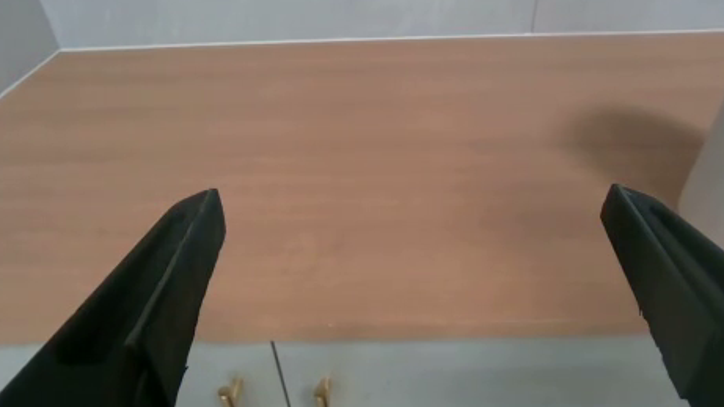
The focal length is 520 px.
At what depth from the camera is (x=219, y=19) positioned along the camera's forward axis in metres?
0.84

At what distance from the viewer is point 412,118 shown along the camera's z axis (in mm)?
627

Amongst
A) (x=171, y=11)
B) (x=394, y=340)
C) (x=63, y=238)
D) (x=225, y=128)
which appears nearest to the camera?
(x=394, y=340)

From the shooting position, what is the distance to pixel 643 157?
1.760 ft

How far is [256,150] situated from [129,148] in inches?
5.84

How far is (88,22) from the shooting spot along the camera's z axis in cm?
84.5

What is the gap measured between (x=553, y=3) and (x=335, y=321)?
688 millimetres

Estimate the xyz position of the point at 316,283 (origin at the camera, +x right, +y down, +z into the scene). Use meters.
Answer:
(-0.035, 0.064, 0.405)

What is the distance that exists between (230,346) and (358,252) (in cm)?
12.9

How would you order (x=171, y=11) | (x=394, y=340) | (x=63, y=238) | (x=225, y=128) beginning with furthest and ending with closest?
(x=171, y=11) > (x=225, y=128) > (x=63, y=238) > (x=394, y=340)

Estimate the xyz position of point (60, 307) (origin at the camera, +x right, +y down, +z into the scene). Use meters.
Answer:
(-0.234, 0.081, 0.397)

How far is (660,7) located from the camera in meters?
0.82

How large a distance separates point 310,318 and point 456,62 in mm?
530

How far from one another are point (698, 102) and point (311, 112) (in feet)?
1.62

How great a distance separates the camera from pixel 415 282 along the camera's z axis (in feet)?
1.32

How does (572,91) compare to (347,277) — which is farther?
(572,91)

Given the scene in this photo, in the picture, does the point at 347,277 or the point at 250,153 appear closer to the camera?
the point at 347,277

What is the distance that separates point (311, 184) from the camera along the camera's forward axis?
51.6 cm

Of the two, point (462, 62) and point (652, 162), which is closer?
point (652, 162)

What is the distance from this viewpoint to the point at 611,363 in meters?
0.41

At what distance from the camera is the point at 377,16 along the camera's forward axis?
0.83m

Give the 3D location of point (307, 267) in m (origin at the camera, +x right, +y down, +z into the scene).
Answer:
(-0.044, 0.053, 0.419)

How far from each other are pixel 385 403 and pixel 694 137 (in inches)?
17.96
